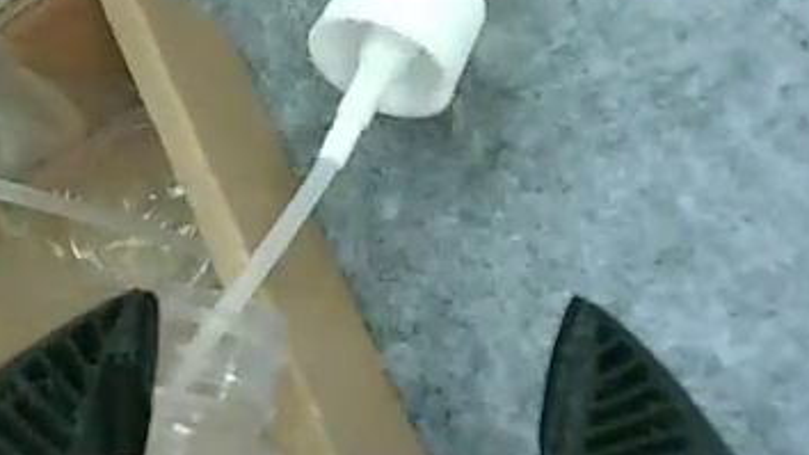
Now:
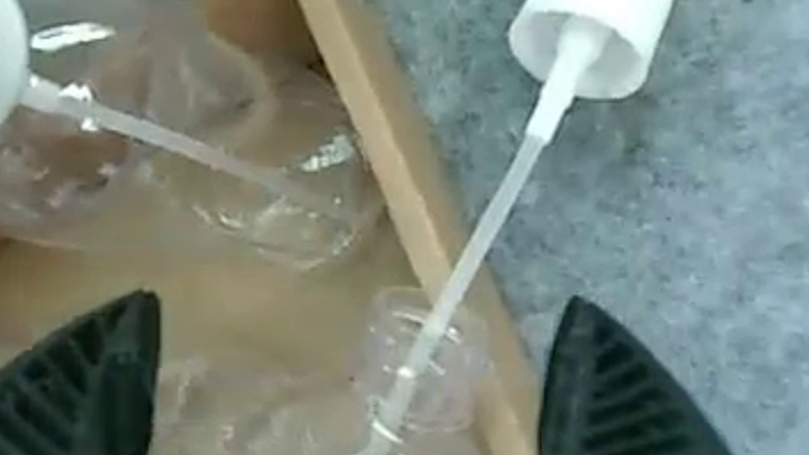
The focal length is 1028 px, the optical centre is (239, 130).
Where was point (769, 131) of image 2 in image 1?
[638, 122]
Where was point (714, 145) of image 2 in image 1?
[581, 141]
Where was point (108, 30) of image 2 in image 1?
out of view
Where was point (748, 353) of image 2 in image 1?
hidden
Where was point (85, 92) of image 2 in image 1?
out of view
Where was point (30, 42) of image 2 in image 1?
out of view
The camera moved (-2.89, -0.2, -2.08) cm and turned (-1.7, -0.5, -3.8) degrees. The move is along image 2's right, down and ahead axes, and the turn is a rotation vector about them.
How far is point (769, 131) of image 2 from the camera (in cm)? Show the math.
Match in image 1: (638, 122)
Lens distortion: small
With the camera's turn undone = (638, 122) rotated by (1.7, 0.5, 3.8) degrees = (649, 118)
Parallax in x = 649 − 769 = -120 px
Pixels from centre = 649 − 239 = 410 px
Depth = (focal length × move right − pixels from centre × move ahead) / parallax = (1028 × (-2.89) − 410 × (-2.08)) / (-120) = (-2970.92 − (-852.8)) / (-120) = -2118.12 / (-120) = 17.7 cm
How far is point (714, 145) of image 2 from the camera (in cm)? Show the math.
Match in image 1: (581, 141)
Lens distortion: small
With the camera's turn undone = (581, 141) rotated by (1.7, 0.5, 3.8) degrees = (590, 134)
Parallax in x = 590 − 714 = -124 px
Pixels from centre = 590 − 239 = 351 px
Depth = (focal length × move right − pixels from centre × move ahead) / parallax = (1028 × (-2.89) − 351 × (-2.08)) / (-124) = (-2970.92 − (-730.08)) / (-124) = -2240.84 / (-124) = 18.1 cm
